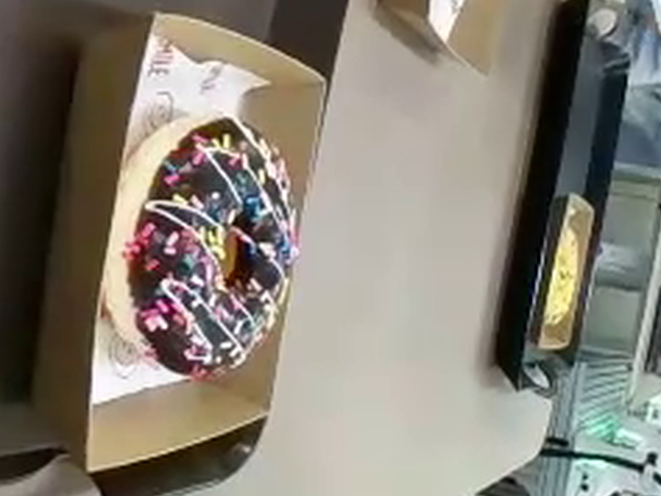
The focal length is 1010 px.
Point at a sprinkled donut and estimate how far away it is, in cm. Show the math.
Location: (202, 227)
Endpoints: (187, 375), (219, 118)
Size in pixels = √((219 - 187)² + (375 - 118)²) = 259 px
Real size ≈ 9.0 cm
Distance from the camera = focal length × real size / size in pixels = 1010 × 9.0 / 259 = 35.1 cm
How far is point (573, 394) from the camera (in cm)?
273.5
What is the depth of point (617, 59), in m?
1.154
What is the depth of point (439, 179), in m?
0.675
